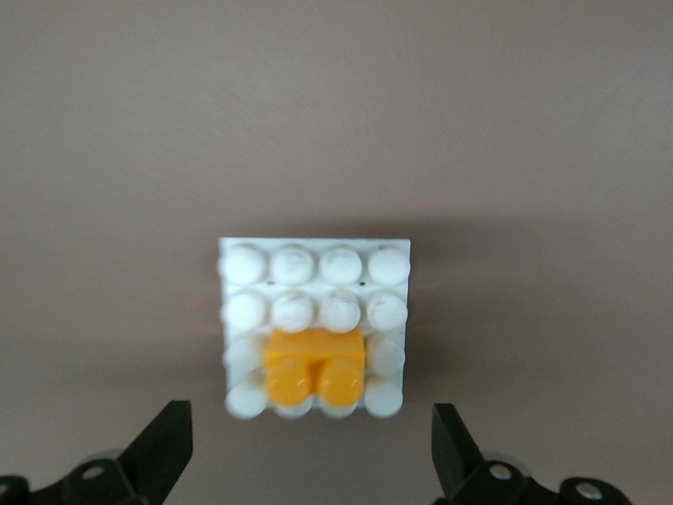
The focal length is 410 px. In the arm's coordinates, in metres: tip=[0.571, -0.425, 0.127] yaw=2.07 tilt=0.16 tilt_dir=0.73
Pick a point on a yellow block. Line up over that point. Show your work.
Yellow block: pixel (319, 362)
Going straight down, the gripper lands at: (318, 304)
Error right in the image ≈ 0.000 m
Error up in the image ≈ -0.025 m
Image right, in the arm's axes = (cos(yaw), sin(yaw)) = (cos(2.07), sin(2.07)) = (-0.479, 0.878)
Image up, in the arm's axes = (-sin(yaw), cos(yaw)) = (-0.878, -0.479)
Move = error right * image right + error up * image up = 0.000 * (-0.479, 0.878) + (-0.025) * (-0.878, -0.479) = (0.022, 0.012) m
Target = tip + move = (0.571, -0.425) + (0.022, 0.012) = (0.593, -0.413) m
Length of the move = sqrt(0.022^2 + 0.012^2) = 0.025 m
Lined up to begin with (within 0.02 m)? 0.025 >= 0.02, so no
